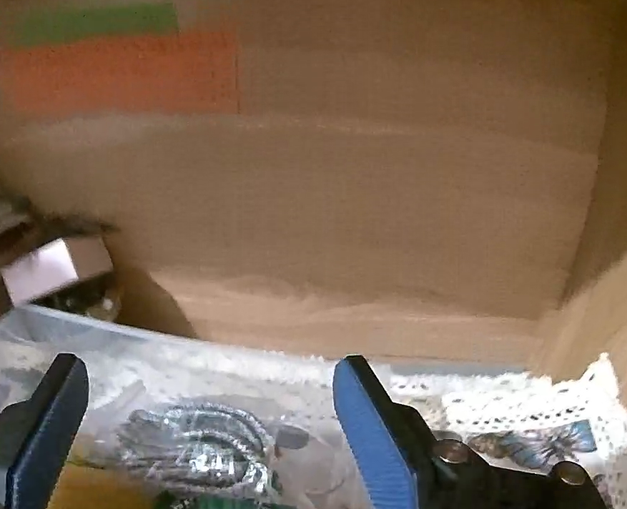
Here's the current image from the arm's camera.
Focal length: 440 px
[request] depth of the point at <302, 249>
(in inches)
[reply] ~14.6 inches.
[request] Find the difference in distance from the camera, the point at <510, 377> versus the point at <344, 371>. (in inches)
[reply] ~9.9 inches.
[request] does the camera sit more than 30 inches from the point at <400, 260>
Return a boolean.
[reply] False
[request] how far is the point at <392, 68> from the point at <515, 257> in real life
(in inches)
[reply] ~7.6 inches.
